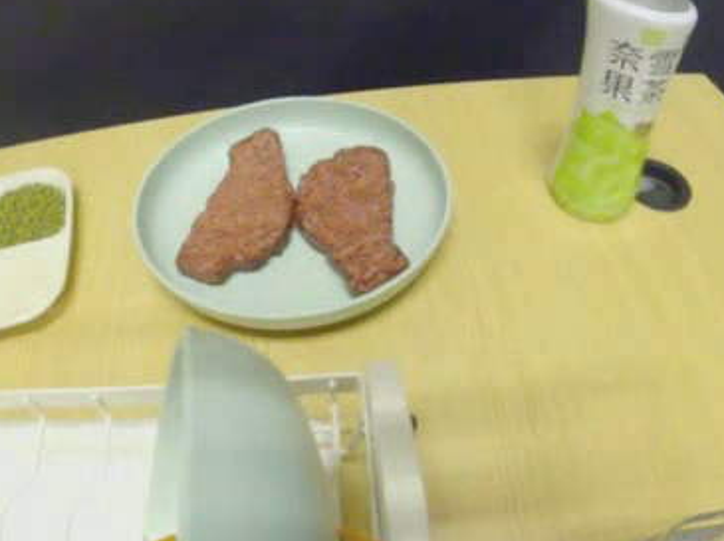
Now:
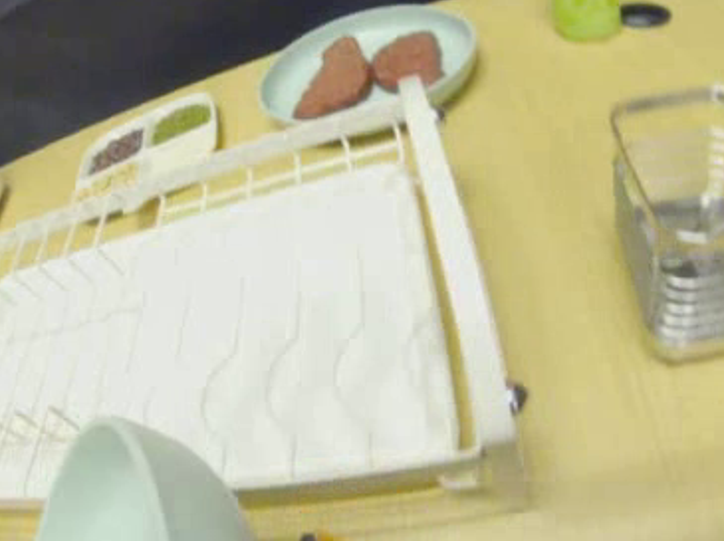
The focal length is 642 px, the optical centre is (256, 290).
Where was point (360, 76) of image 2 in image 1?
[279, 212]
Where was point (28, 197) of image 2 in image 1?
out of view
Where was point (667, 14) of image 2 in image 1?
[685, 190]
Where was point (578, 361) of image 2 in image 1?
out of view
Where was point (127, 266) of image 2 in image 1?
out of view
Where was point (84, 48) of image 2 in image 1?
out of view
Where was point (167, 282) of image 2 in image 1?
out of view
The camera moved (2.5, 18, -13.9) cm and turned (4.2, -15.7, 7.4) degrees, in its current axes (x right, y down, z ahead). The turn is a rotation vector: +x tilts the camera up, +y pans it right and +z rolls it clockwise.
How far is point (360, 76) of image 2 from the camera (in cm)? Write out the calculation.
Same point in image 1: (279, 212)
Lens distortion: too large to triangulate
Depth by eye ~ 55.8 cm
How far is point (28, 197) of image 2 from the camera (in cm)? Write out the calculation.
Same point in image 1: out of view, so can't triangulate
Depth by eye ~ 73.7 cm
